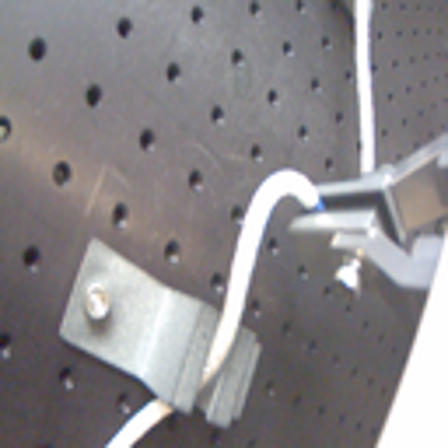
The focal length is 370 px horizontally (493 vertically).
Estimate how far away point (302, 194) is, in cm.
12.3
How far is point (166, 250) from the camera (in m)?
0.150
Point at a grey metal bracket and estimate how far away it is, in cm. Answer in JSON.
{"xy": [120, 316], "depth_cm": 12.8}
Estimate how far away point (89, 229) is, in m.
0.124
